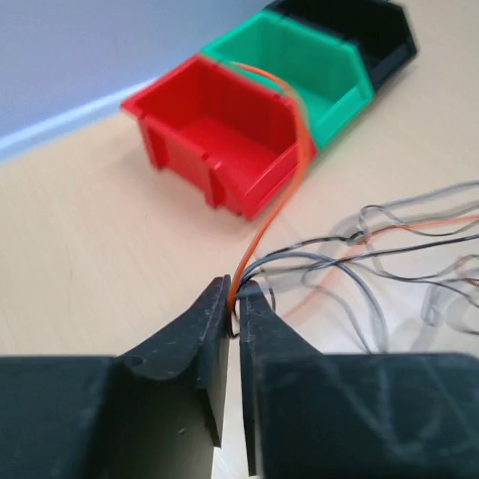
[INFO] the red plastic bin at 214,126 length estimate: 7.1 in
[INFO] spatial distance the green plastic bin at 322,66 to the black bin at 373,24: 4.7 in
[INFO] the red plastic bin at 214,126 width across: 5.0 in
